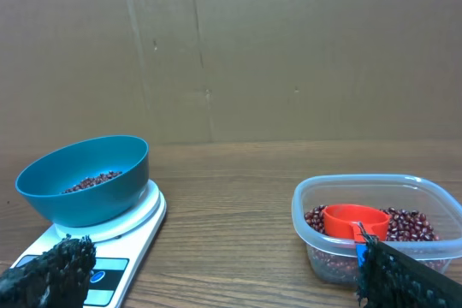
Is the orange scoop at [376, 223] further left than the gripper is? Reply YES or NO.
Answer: NO
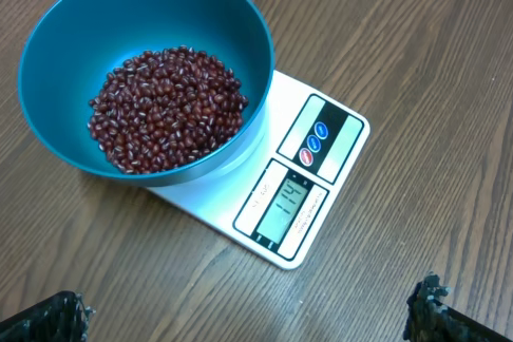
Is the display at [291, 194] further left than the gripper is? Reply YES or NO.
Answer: NO
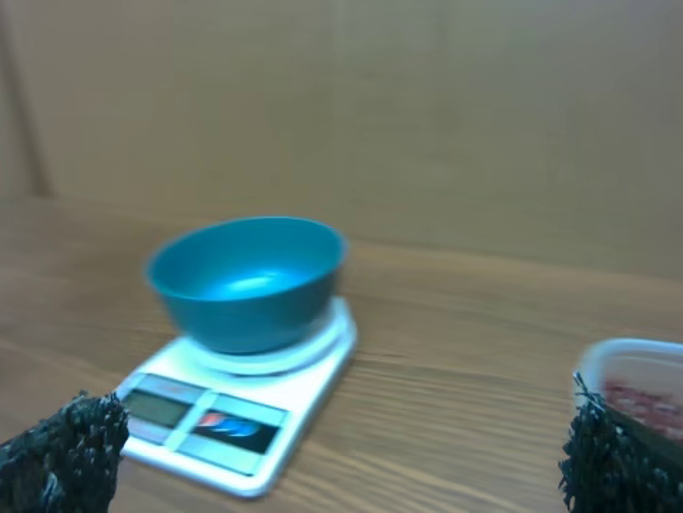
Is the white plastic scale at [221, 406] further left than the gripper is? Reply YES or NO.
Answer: YES
